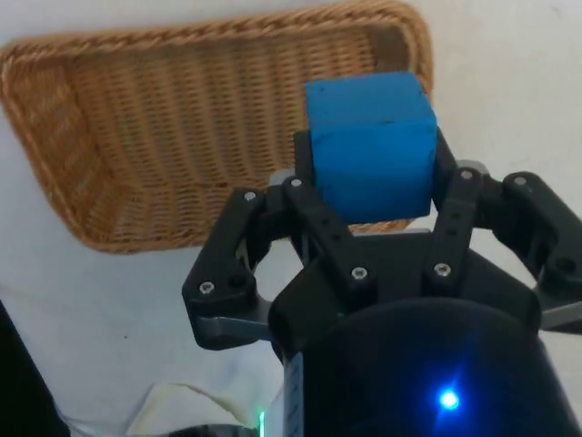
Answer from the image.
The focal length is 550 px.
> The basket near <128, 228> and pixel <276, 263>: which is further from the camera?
Pixel <276, 263>
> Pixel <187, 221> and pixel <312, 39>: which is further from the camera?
Pixel <187, 221>
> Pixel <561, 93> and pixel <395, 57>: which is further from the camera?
Pixel <561, 93>
